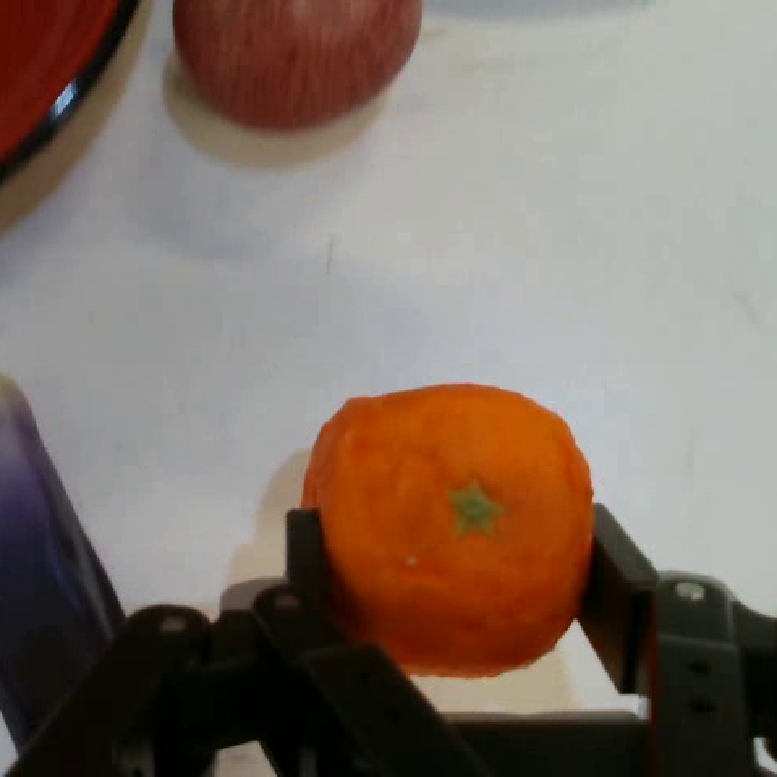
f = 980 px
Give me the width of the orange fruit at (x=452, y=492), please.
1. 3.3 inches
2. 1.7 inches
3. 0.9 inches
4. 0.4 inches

2. 1.7 inches

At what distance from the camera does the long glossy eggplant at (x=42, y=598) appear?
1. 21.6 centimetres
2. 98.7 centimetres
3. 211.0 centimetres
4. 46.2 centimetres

1. 21.6 centimetres

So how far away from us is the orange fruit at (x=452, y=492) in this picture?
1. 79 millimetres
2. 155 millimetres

2. 155 millimetres

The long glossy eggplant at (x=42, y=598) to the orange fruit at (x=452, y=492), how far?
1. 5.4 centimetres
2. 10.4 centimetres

2. 10.4 centimetres

